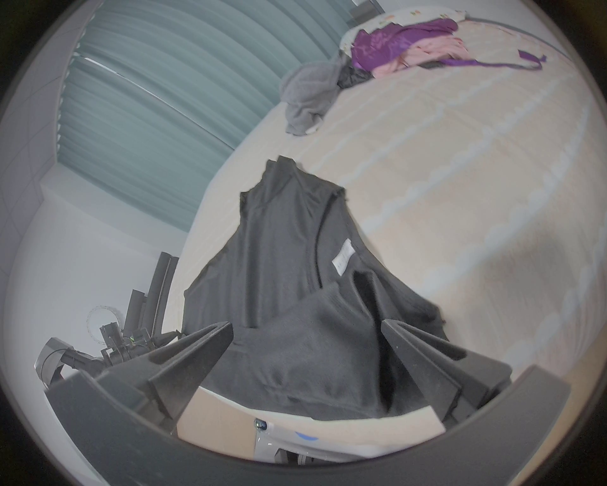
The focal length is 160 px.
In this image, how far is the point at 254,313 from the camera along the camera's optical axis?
19.7 centimetres

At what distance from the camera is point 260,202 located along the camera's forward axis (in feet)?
0.991

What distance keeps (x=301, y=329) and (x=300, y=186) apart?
7.78 inches

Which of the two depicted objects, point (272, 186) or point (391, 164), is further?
point (272, 186)

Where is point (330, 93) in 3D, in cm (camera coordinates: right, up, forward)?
(6.9, 36.7, 31.3)

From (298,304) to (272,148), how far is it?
465 mm

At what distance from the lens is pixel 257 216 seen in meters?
0.295

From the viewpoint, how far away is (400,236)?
0.129 meters

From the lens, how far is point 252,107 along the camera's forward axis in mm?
1123

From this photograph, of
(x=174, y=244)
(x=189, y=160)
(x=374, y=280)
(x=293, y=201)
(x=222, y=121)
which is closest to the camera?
(x=374, y=280)

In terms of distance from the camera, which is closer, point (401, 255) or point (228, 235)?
point (401, 255)

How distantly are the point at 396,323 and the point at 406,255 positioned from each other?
0.205 ft

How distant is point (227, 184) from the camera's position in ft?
2.232

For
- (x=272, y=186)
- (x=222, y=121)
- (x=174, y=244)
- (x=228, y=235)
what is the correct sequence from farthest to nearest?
(x=174, y=244) → (x=222, y=121) → (x=228, y=235) → (x=272, y=186)

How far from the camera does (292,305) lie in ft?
0.534

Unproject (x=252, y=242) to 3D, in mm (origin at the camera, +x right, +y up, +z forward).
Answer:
(-85, 1, 269)

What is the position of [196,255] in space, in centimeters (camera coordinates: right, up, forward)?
(-42.3, -5.1, 58.4)

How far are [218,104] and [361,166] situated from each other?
5.255 ft

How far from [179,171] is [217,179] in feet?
3.303

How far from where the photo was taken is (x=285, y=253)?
212 millimetres

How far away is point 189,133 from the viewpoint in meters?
1.184

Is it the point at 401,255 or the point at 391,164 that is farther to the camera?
the point at 391,164

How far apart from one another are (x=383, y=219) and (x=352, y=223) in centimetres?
3.0
